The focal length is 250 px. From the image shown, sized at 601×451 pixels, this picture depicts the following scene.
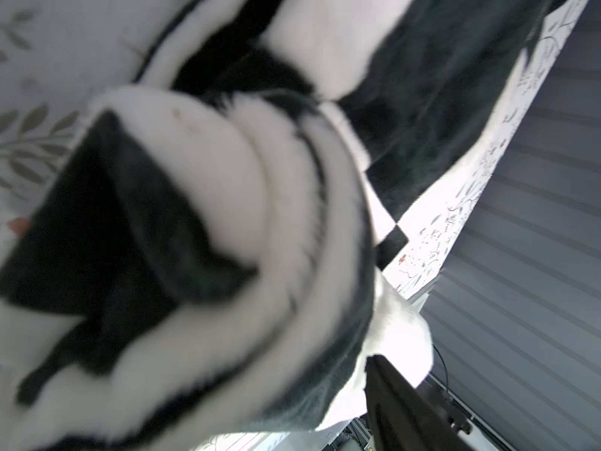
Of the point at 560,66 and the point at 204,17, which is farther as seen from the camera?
the point at 560,66

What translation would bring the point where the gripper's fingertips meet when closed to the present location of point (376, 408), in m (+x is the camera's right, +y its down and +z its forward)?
(0.034, 0.007, -0.008)

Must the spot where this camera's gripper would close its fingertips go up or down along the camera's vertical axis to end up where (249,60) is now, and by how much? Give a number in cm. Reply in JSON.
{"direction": "up", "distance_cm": 9.9}

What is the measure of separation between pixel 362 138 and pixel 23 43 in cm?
11.4

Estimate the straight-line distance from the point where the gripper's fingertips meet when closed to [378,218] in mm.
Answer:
131

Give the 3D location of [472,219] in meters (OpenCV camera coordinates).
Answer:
(0.354, -0.012, 0.560)

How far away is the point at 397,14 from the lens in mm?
91

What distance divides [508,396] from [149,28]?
2.654ft

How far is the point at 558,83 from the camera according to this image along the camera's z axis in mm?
437

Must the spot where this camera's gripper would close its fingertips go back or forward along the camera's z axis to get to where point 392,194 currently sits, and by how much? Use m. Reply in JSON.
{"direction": "forward", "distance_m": 0.093}

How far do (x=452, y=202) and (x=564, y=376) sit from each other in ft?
1.34

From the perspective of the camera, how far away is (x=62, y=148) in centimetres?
7.0

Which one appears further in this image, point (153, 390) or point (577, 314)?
point (577, 314)

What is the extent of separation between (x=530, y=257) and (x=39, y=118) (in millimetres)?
670

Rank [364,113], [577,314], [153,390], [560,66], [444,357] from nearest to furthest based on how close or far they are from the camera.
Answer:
[153,390] → [364,113] → [560,66] → [577,314] → [444,357]

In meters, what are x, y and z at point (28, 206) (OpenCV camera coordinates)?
(-0.084, -0.005, 0.070)

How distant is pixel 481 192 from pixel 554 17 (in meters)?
0.24

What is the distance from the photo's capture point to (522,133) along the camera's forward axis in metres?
0.48

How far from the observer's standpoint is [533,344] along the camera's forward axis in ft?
1.75

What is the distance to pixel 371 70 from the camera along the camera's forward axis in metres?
0.10

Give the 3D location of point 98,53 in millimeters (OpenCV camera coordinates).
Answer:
(-57, -46, 66)

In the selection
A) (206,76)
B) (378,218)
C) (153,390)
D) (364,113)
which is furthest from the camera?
(378,218)

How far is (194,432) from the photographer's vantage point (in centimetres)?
5.9

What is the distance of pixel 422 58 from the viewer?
0.11 metres

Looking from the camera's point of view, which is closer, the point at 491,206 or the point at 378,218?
the point at 378,218

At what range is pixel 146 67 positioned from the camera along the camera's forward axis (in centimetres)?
7.5

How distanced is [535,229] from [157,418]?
2.072 ft
